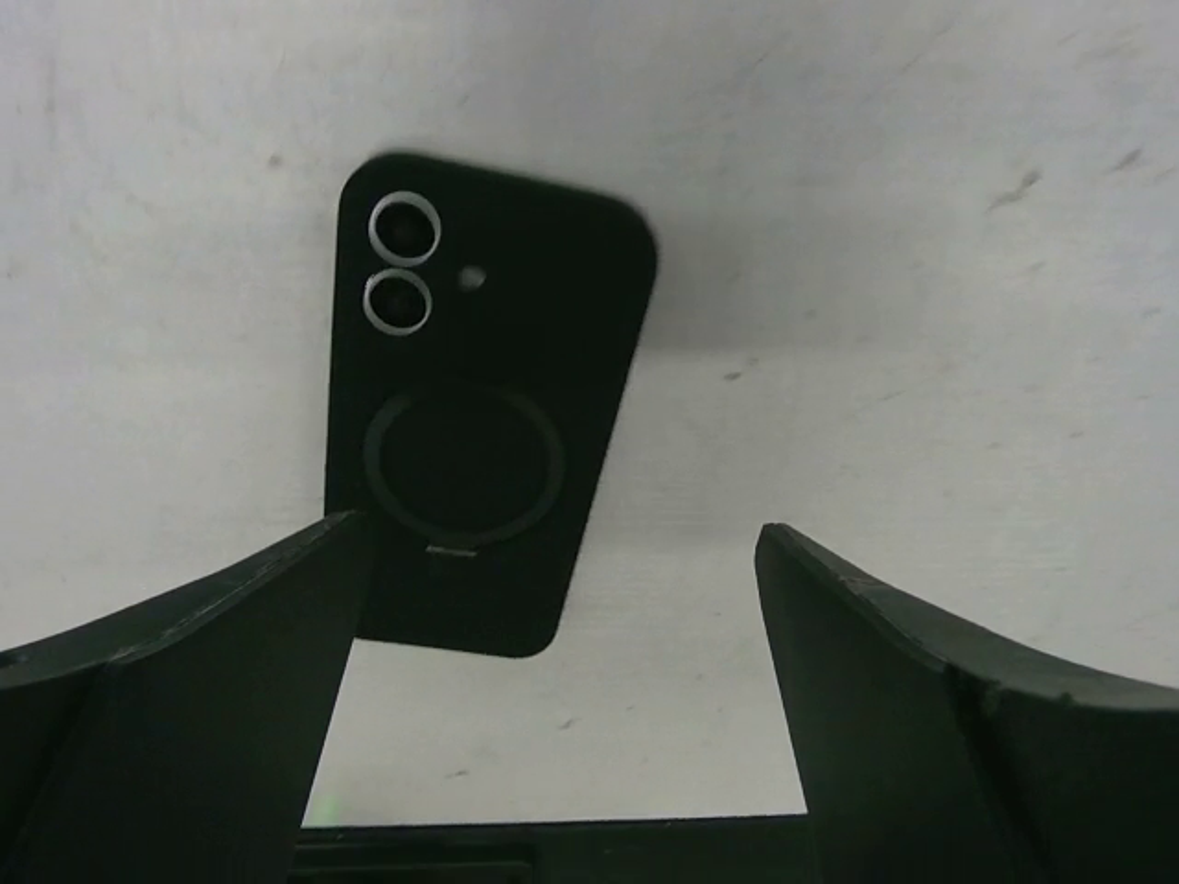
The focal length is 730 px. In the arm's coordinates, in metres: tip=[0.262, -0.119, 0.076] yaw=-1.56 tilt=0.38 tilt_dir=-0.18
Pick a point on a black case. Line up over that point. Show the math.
Black case: at (483, 442)
Going straight down, the gripper lands at: (555, 415)
Offset right in the picture ≈ -0.020 m
Offset up in the picture ≈ -0.008 m
Picture right, in the arm's axes = (cos(yaw), sin(yaw)) = (cos(-1.56), sin(-1.56)) = (0.011, -1.000)
Picture up, in the arm's axes = (-sin(yaw), cos(yaw)) = (1.000, 0.011)
Move = offset right × picture right + offset up × picture up = -0.020 × (0.011, -1.000) + (-0.008) × (1.000, 0.011) = (-0.008, 0.020) m
Goal = tip + move = (0.262, -0.119) + (-0.008, 0.020) = (0.254, -0.099) m
Distance to move = √((-0.008)² + 0.020²) = 0.022 m
Already lined up (within 0.02 m)? 0.022 ≥ 0.02, so no
